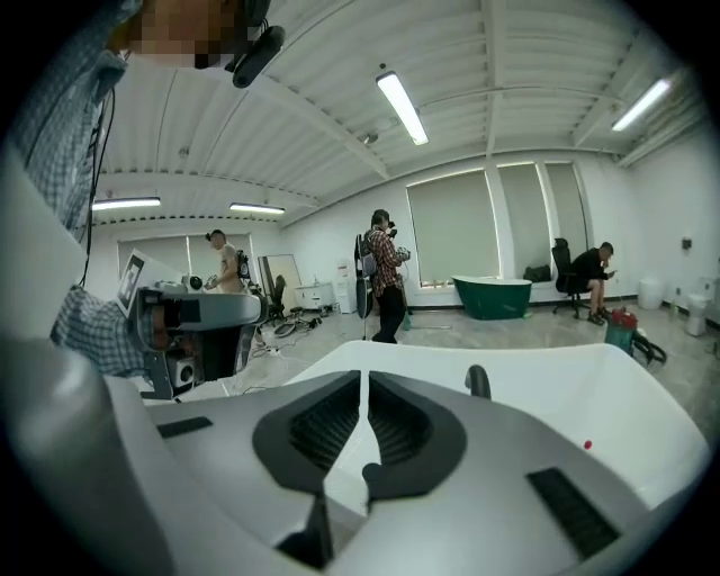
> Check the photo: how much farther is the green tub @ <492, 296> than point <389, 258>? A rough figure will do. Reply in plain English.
Along the optical axis, the green tub @ <492, 296> is offset behind point <389, 258> by 68 centimeters.
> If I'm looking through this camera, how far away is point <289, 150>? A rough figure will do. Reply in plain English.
Point <289, 150> appears at a camera distance of 218 centimeters.
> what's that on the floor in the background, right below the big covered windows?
a green bathtub
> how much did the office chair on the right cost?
can't tell from the photo
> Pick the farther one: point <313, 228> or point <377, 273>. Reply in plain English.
From the camera's viewpoint, the farther of point <313, 228> and point <377, 273> is point <313, 228>.
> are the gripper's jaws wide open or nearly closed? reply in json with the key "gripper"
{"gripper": "nearly closed"}
